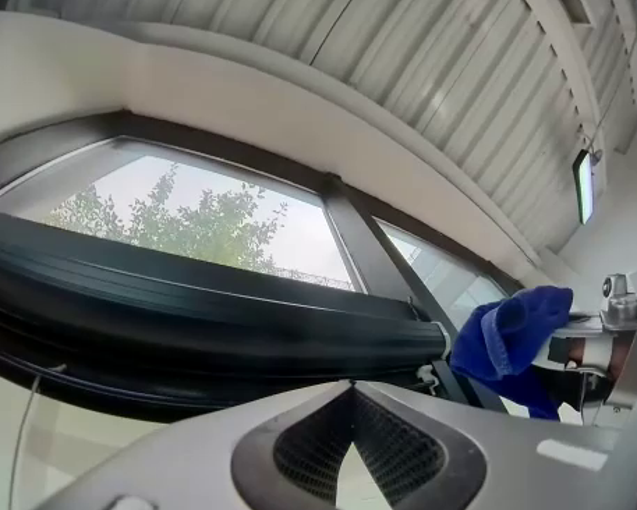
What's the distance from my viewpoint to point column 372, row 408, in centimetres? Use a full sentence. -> The estimated depth of point column 372, row 408 from the camera is 7.7 centimetres.
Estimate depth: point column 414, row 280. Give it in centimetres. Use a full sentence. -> The depth of point column 414, row 280 is 36.8 centimetres.
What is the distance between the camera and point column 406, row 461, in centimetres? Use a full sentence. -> Point column 406, row 461 appears at a camera distance of 5.5 centimetres.
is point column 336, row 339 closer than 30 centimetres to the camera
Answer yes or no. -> Yes.
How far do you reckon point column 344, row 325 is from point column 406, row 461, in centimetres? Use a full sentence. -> The actual distance between point column 344, row 325 and point column 406, row 461 is close to 12.3 centimetres.
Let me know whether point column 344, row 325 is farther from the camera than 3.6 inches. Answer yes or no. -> Yes.
